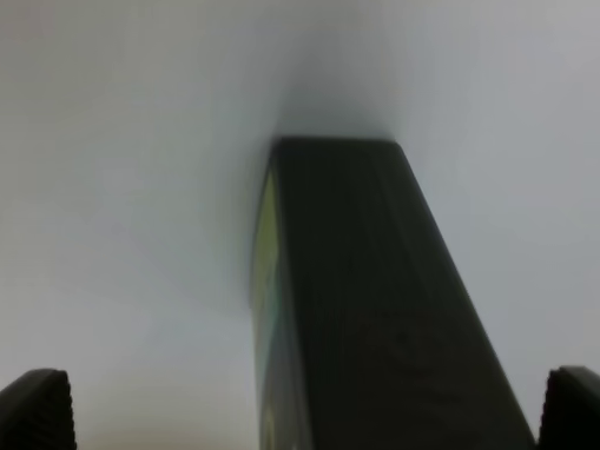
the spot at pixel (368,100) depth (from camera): 17.1 centimeters
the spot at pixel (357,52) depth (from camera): 16.3 centimeters
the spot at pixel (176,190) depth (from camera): 18.1 centimeters
